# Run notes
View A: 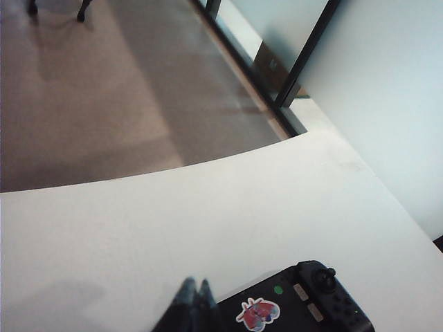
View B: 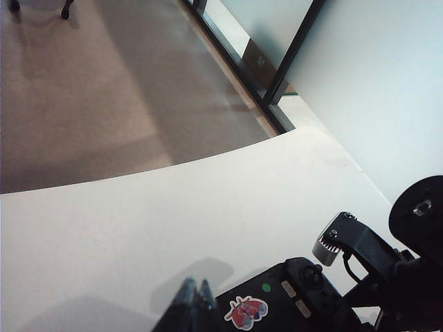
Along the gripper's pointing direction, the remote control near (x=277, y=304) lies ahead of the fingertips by 17.4 centimetres.
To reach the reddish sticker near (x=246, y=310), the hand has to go right.
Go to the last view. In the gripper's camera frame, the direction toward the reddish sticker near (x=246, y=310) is down.
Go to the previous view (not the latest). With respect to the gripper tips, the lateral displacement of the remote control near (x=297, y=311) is 8.7 centimetres to the right.
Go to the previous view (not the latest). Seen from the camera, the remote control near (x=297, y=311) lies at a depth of 35.7 centimetres.
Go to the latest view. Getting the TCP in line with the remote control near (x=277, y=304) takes 6.4 centimetres to the right and 23.1 centimetres down.
